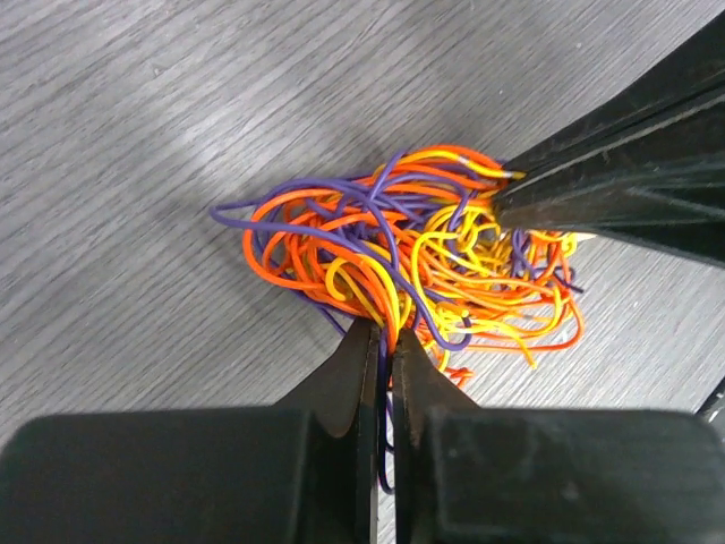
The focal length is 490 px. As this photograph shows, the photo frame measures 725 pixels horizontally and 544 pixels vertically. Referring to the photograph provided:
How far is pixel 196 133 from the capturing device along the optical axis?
13.7 centimetres

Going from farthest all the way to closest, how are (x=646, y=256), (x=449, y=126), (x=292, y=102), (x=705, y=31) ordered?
(x=646, y=256), (x=449, y=126), (x=292, y=102), (x=705, y=31)

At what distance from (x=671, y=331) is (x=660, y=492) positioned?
0.269m

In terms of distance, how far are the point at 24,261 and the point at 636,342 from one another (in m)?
0.255

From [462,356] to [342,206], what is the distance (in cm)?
9.1

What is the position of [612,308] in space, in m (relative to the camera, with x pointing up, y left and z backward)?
(-0.018, -0.121, -0.228)

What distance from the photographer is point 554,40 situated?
18.1 centimetres

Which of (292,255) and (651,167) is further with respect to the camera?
(292,255)

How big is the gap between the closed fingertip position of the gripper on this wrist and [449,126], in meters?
0.076

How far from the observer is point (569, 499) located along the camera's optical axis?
3.0cm

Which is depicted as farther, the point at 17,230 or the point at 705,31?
the point at 17,230

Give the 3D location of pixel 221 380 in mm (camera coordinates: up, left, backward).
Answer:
(-33, 43, -154)

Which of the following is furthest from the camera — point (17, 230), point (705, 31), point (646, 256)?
point (646, 256)

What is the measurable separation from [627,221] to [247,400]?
0.126 meters

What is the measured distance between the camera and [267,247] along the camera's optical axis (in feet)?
0.451

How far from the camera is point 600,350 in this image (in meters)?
0.231

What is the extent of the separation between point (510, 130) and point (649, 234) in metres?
0.070

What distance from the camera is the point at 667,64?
0.104m

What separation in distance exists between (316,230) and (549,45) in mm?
128

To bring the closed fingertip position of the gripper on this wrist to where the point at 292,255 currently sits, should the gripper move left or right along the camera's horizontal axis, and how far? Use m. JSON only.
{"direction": "left", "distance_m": 0.026}

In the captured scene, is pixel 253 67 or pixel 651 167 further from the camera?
pixel 253 67

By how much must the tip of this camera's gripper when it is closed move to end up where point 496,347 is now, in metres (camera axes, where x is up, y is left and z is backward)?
(-0.011, -0.045, -0.039)

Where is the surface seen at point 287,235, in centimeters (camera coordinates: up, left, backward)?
(1.0, 2.0, -13.6)

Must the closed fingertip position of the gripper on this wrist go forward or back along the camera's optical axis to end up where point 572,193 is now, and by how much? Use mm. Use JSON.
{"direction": "back", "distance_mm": 30}

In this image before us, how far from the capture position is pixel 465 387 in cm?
19.7

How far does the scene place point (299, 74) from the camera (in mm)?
145

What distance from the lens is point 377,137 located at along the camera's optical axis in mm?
159
